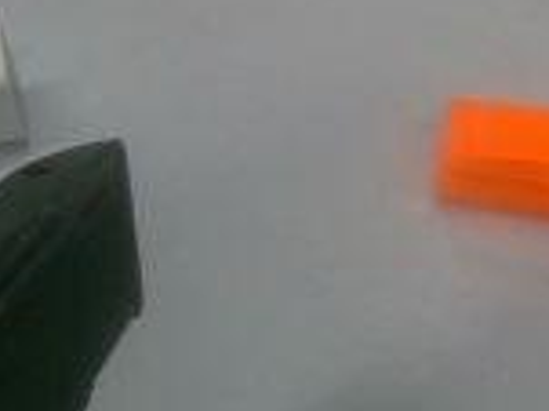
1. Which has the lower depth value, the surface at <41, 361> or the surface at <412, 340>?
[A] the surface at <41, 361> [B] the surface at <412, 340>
A
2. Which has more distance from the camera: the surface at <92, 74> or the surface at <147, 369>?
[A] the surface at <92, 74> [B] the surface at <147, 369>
A
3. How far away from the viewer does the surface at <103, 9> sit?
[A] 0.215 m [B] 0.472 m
A
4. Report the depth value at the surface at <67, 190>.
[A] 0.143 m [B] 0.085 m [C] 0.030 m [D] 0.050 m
B
